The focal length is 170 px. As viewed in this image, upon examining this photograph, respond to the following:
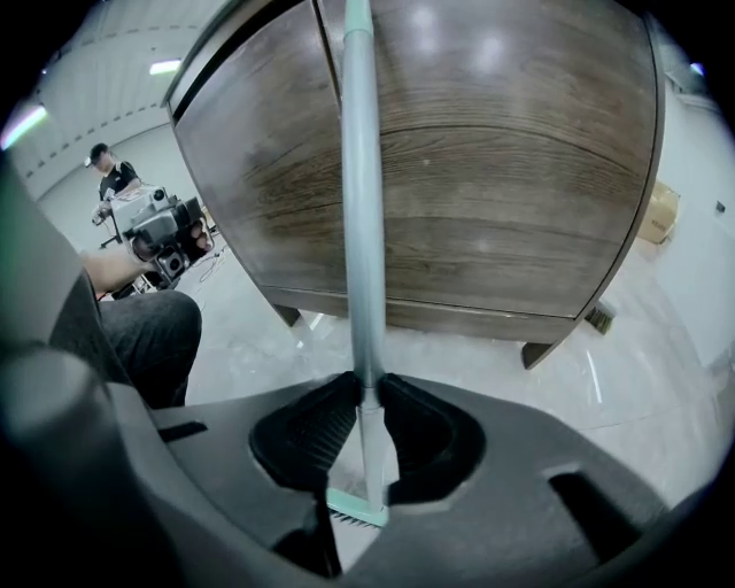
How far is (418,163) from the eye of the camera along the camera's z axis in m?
0.16

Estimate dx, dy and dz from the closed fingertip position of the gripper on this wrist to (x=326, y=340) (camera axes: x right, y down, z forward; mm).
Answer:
(-125, 113, 433)

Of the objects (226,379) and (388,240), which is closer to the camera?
(388,240)

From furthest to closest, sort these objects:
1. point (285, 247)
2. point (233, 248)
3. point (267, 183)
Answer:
point (233, 248) → point (285, 247) → point (267, 183)

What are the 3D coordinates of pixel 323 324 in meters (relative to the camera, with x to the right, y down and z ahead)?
(-0.156, 0.124, 0.591)

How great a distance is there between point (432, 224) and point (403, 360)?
37.3cm

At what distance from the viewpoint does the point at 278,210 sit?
26.1cm

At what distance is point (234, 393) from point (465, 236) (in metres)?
0.73

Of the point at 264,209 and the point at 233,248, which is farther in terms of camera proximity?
the point at 233,248

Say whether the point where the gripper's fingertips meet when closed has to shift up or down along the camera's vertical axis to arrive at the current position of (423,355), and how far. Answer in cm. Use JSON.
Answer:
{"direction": "down", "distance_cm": 13.0}

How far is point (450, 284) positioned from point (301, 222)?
0.26 metres

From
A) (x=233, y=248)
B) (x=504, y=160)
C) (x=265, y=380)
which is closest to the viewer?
(x=504, y=160)

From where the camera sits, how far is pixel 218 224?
1.086 ft

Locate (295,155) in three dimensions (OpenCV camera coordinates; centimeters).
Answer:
(-9.6, -17.8, 18.8)

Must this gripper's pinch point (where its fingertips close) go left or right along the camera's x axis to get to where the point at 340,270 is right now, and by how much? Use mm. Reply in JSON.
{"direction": "left", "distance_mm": 43}

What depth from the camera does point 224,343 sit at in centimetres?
59.7

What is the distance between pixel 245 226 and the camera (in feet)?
1.02

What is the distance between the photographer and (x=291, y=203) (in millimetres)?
246

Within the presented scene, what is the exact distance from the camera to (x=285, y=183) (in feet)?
0.73

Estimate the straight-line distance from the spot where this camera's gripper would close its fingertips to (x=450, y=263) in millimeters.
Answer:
198

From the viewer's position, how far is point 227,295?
0.87 metres

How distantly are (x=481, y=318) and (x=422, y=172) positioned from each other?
0.26 metres

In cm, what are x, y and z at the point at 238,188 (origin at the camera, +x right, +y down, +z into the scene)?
(-23.6, -18.3, 24.7)

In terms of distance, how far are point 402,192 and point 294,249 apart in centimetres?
22.5

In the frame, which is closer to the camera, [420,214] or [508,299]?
[420,214]

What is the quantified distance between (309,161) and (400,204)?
5.23 inches

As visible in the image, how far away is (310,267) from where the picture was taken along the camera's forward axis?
335 millimetres
